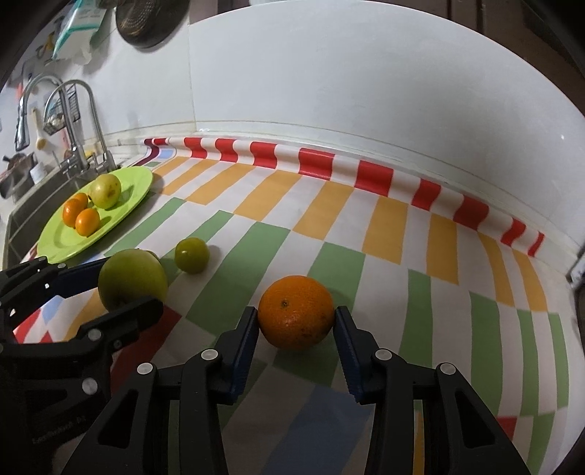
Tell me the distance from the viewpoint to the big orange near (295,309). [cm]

10.5 centimeters

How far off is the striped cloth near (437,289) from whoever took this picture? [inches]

6.5 inches

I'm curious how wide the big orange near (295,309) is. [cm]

3.8 centimeters

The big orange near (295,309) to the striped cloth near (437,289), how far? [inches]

5.3 inches

